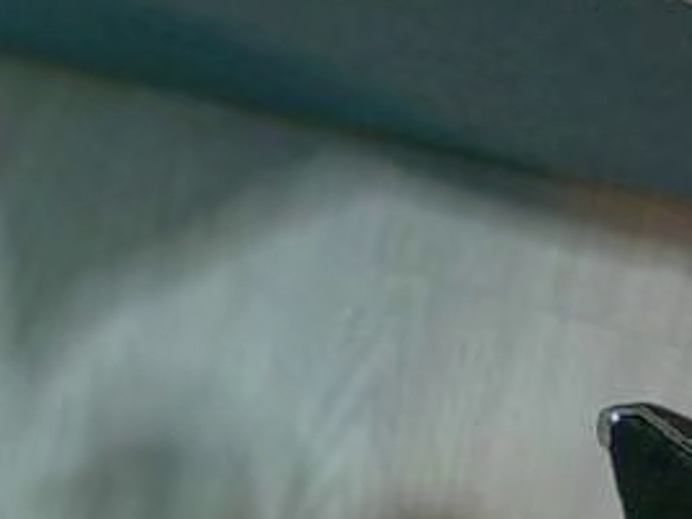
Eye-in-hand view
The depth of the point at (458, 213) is 55 cm.
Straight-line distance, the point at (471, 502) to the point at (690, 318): 14 cm.
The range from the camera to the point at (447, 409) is 51 cm.
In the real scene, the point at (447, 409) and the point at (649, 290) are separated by 11 cm, point to point.
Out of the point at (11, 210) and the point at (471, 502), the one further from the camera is the point at (11, 210).
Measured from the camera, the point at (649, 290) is 52 cm away.
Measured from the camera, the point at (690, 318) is 52 cm away.
